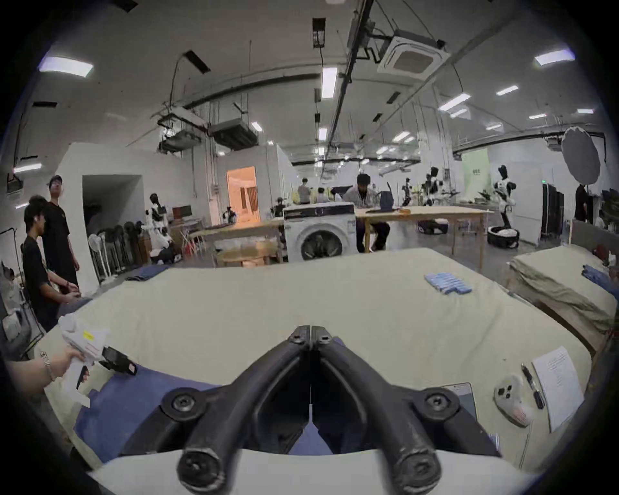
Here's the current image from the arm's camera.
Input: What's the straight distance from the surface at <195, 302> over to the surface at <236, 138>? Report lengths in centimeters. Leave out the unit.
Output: 582
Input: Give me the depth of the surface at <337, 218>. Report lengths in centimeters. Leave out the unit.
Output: 146
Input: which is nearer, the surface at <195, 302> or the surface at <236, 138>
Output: surface at <195, 302>
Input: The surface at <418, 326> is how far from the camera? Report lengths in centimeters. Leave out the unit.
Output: 41
